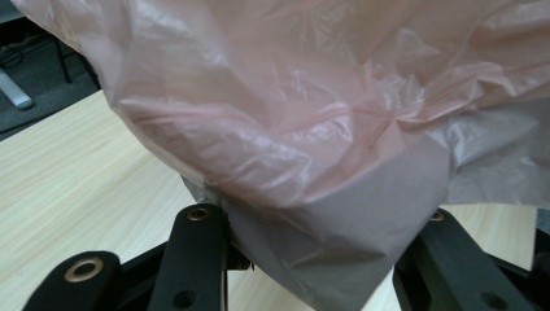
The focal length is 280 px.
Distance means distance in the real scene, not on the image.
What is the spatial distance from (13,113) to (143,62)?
5.828 feet

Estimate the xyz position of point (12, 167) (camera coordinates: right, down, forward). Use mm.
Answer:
(-328, 15, 349)

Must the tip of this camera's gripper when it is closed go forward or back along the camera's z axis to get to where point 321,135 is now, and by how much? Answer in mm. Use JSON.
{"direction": "back", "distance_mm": 39}

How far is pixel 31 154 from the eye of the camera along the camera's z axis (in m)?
0.363

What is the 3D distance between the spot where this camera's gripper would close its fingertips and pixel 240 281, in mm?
193

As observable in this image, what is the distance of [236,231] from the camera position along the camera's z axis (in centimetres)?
7.7

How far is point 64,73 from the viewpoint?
145.6 cm

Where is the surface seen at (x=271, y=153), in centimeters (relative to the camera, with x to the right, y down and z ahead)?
(-0.1, 0.0, 6.6)

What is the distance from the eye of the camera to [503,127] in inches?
2.99

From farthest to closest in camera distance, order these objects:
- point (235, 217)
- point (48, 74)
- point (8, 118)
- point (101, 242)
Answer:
point (48, 74)
point (8, 118)
point (101, 242)
point (235, 217)

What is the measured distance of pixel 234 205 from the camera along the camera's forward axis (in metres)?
0.075

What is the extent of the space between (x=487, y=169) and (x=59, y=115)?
51.1cm

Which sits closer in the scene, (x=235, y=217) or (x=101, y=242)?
(x=235, y=217)

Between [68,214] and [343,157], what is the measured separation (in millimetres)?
348

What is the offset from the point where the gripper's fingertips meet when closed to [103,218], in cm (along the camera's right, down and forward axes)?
(-19.7, 6.1, 19.2)

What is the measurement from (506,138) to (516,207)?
13.24 inches

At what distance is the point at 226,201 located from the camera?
3.00 inches

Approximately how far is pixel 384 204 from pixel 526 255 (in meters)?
0.334

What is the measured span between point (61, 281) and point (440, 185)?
0.278 feet

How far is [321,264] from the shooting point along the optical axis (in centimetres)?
6.7

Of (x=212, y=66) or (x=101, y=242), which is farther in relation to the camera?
(x=101, y=242)

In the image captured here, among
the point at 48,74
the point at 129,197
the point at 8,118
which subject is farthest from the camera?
the point at 48,74

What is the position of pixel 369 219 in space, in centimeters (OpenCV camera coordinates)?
(2.1, 1.4, 6.2)

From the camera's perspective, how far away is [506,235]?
0.301 m

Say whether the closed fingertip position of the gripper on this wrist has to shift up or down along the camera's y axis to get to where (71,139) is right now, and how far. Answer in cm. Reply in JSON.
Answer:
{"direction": "up", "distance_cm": 3.0}

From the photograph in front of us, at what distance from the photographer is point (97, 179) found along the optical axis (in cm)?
33.9

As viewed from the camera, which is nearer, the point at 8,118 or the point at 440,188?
the point at 440,188
